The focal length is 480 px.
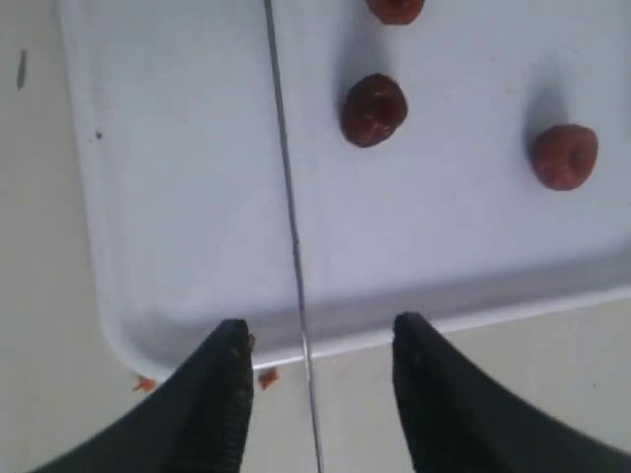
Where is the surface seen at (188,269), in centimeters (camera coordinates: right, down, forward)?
(-5.1, 2.1, 19.8)

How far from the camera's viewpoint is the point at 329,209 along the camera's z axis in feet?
0.689

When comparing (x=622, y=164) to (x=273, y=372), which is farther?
(x=622, y=164)

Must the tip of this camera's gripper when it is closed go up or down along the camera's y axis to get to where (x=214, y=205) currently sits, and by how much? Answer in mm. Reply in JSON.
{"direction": "up", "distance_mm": 39}

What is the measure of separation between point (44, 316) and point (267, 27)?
0.144 metres

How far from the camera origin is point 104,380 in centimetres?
19.4

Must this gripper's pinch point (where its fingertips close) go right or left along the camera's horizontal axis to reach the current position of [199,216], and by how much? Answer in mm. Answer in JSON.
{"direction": "left", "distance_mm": 48}

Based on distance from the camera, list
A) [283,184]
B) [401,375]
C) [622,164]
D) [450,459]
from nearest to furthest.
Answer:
[450,459] → [401,375] → [283,184] → [622,164]

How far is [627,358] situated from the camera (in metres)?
0.249

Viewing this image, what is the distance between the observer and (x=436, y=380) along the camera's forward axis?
0.281 feet

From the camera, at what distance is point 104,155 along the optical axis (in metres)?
0.190

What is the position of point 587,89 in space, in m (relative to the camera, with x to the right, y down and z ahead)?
(0.131, -0.062, 0.236)

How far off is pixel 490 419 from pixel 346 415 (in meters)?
0.156

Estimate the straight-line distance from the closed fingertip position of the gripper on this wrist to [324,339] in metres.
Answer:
0.093

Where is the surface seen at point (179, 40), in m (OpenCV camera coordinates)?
(-0.053, -0.070, 0.194)

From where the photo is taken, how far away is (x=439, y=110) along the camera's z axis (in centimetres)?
21.9

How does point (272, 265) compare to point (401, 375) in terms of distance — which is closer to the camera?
point (401, 375)

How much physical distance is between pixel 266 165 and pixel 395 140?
0.059m

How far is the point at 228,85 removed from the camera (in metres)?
0.199

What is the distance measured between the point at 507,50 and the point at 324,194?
109 millimetres

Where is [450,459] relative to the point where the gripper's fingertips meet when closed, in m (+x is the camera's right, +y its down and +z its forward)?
(0.020, 0.005, -0.042)

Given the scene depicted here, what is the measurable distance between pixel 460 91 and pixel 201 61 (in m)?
0.115

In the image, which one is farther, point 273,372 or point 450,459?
point 273,372

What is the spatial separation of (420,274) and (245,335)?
0.128 meters

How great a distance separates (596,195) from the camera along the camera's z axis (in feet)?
0.786

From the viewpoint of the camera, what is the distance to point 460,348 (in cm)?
22.7

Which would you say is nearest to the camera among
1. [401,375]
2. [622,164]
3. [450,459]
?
[450,459]
